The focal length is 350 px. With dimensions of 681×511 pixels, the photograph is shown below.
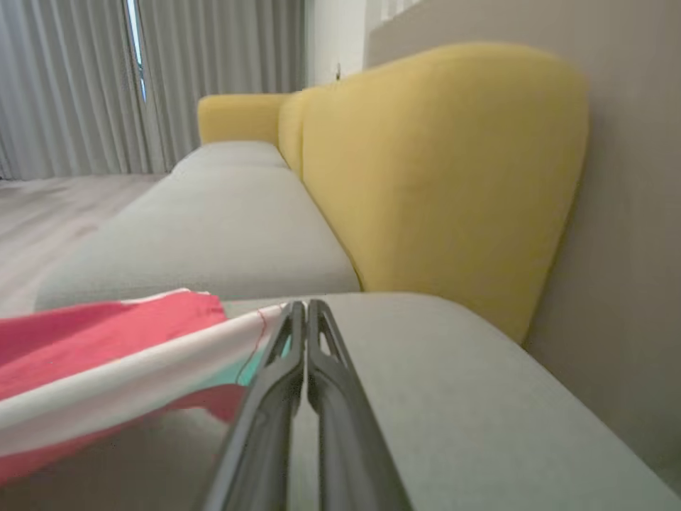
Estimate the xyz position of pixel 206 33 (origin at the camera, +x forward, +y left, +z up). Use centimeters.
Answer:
(305.2, 116.9, 193.0)

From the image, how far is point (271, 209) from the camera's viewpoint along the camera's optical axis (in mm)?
846

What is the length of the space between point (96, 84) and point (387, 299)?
3699 mm

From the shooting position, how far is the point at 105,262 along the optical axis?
564 millimetres

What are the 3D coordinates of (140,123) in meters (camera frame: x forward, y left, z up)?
(3.165, 1.860, 1.234)

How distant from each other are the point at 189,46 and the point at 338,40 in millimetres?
1710

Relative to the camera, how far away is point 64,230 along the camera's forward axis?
5.705 feet

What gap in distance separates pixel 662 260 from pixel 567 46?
379 millimetres

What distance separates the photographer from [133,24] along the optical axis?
289.9 centimetres

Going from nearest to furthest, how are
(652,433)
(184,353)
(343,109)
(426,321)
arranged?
(184,353) → (426,321) → (652,433) → (343,109)

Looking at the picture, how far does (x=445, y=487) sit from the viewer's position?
0.22 m

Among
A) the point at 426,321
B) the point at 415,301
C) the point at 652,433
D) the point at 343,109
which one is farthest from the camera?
the point at 343,109

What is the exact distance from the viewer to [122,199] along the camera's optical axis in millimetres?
2370

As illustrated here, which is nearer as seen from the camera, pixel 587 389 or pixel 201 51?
pixel 587 389

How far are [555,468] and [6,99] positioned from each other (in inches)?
169.61

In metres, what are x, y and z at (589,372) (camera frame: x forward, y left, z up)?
(0.589, -0.403, -0.191)

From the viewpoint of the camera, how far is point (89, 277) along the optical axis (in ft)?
1.75

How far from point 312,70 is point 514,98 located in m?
2.85

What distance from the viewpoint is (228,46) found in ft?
10.28

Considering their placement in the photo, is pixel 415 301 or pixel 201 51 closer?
pixel 415 301

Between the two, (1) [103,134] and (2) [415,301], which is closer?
(2) [415,301]

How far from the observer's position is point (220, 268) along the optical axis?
57.5 cm

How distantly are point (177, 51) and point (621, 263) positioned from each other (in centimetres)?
359.3
